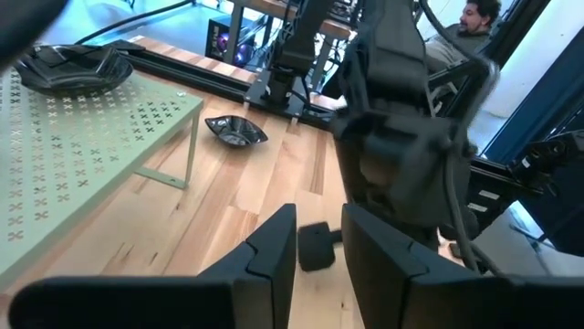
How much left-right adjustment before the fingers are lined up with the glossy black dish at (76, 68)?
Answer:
206 mm left
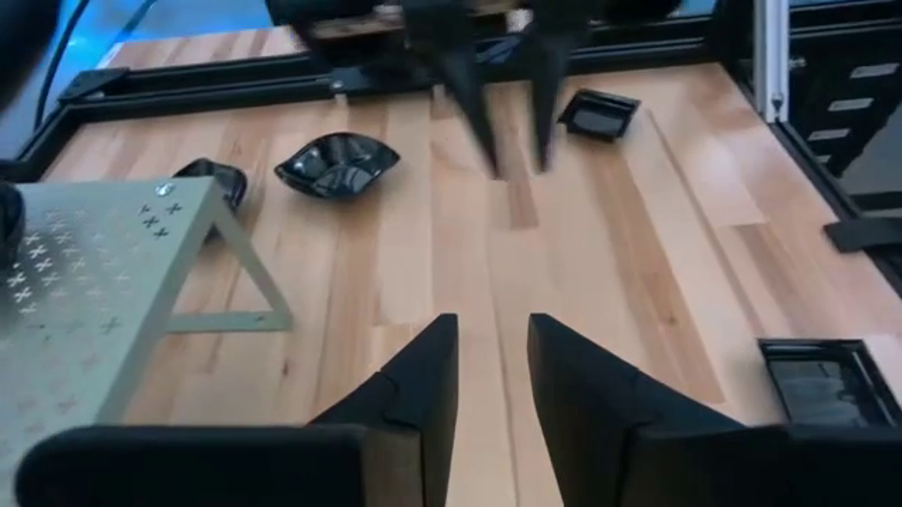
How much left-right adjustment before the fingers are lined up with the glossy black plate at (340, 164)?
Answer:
113 mm left
